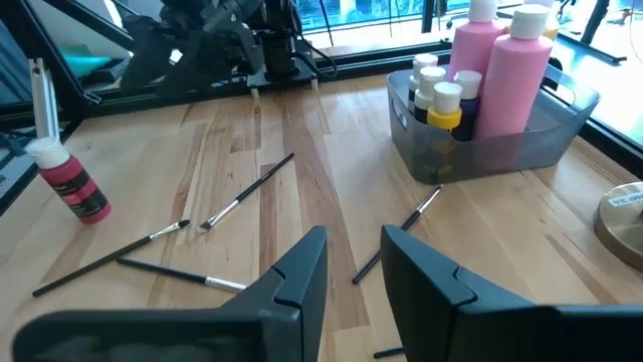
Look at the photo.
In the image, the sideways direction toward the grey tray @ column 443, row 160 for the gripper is right.
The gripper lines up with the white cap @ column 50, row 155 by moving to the left.
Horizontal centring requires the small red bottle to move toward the right.
